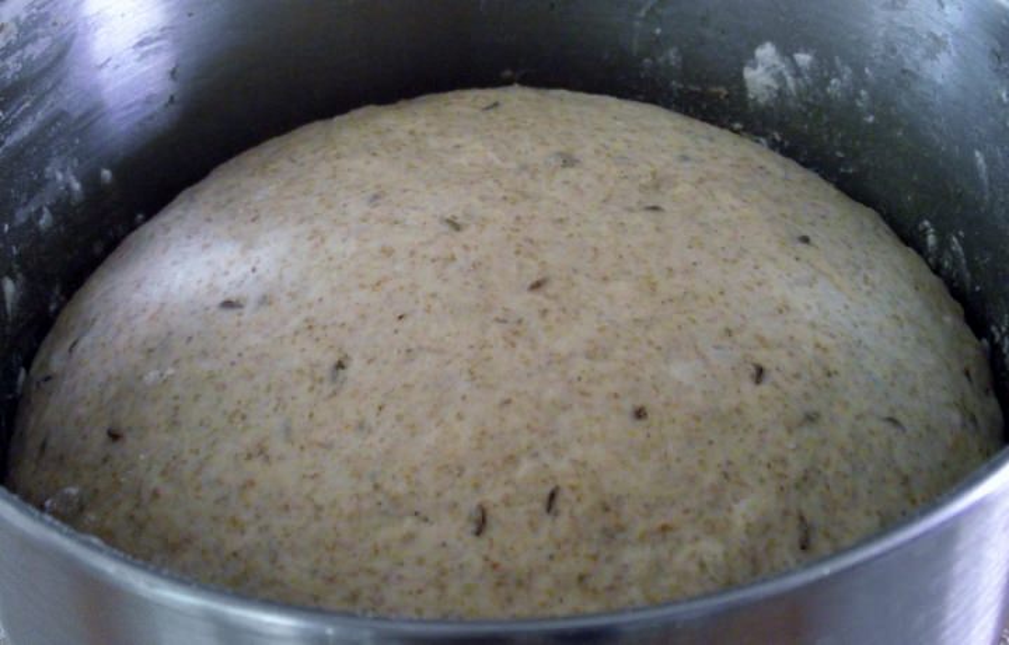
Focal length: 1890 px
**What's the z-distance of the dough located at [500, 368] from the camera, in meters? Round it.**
That's 0.40m.

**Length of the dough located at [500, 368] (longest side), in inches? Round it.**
It's about 8in long.

